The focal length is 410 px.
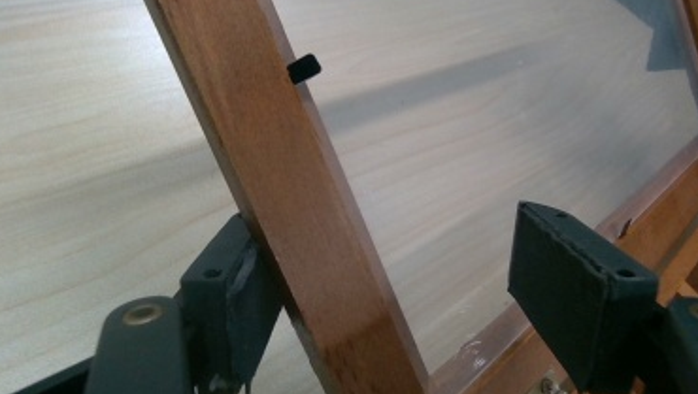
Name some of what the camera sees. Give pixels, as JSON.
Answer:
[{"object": "pane", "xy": [485, 121]}]

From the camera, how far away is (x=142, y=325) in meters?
0.061

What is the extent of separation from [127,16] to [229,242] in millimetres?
196

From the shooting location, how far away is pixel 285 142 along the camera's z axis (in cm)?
7.8

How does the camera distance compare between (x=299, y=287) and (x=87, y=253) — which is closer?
(x=299, y=287)

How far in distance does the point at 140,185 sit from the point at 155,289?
0.045m

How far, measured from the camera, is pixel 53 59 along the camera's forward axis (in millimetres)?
188

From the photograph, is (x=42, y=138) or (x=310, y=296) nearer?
(x=310, y=296)

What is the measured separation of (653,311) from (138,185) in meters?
0.168

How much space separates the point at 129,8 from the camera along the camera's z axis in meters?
0.219

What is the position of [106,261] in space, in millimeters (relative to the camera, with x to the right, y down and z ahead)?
(-85, 23, 145)

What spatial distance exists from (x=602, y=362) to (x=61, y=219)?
0.169 metres

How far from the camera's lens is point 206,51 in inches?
2.84

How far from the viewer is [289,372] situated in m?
0.141

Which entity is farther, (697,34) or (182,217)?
(697,34)

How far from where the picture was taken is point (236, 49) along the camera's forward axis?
0.243 ft

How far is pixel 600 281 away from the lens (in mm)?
65

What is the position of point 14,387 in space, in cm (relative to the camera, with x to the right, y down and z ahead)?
(-9.7, 5.5, 11.8)
